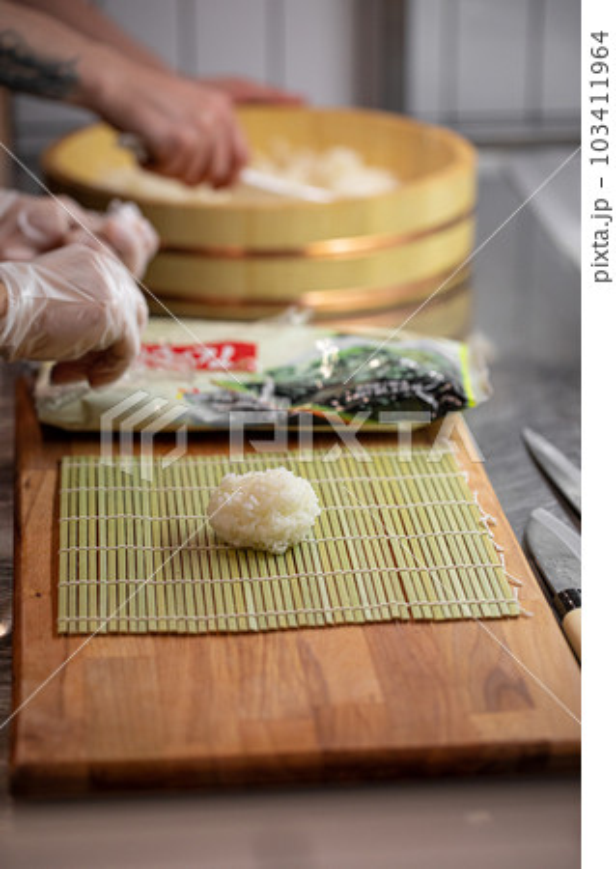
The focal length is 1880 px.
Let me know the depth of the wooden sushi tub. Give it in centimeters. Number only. 150
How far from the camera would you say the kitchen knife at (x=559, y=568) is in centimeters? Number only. 115
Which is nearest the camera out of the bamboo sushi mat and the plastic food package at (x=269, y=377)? bamboo sushi mat
